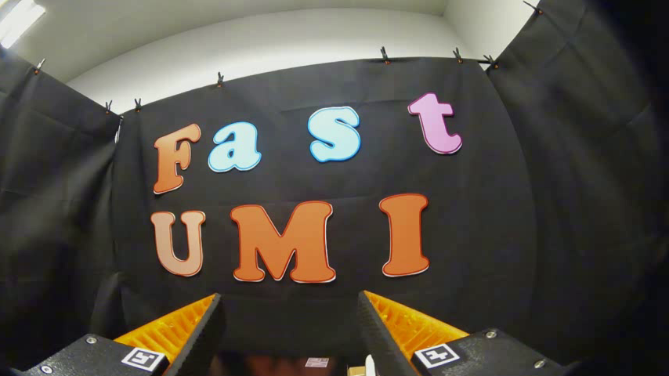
the point at (438, 159) depth ... 32.7 in
the point at (410, 158) depth ... 33.0 in
the point at (479, 46) depth ... 64.1 in
the point at (170, 37) depth ... 74.4 in
the point at (185, 234) depth ... 32.5 in
the point at (171, 269) depth ... 31.1 in
the point at (407, 123) z-depth ... 34.6 in
straight-line distance the point at (438, 159) to the point at (185, 234) ... 37.9 in
